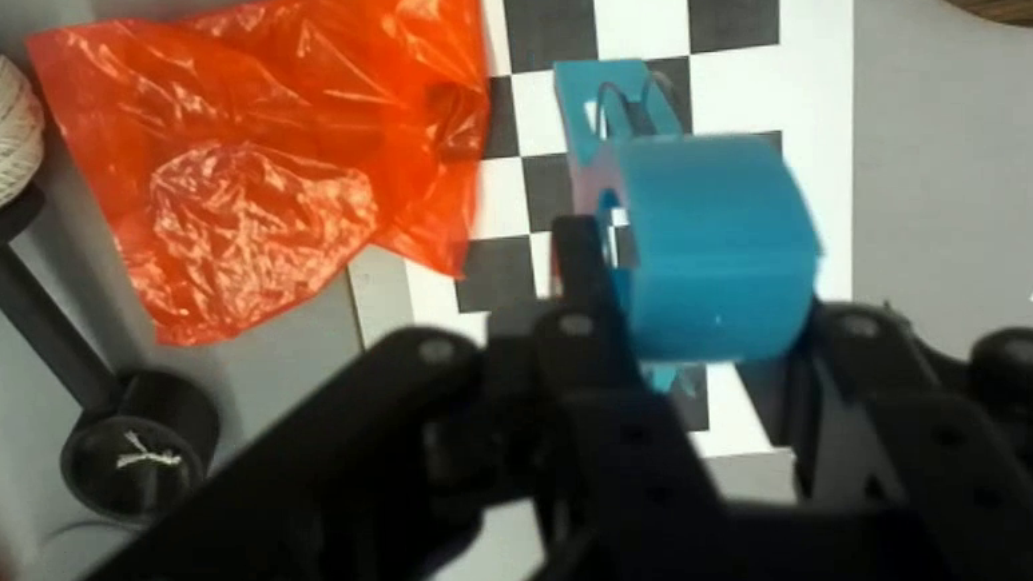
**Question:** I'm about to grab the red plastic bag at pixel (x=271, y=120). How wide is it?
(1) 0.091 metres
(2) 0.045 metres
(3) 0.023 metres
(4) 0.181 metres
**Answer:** 4

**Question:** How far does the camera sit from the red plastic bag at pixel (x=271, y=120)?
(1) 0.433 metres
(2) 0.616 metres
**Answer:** 1

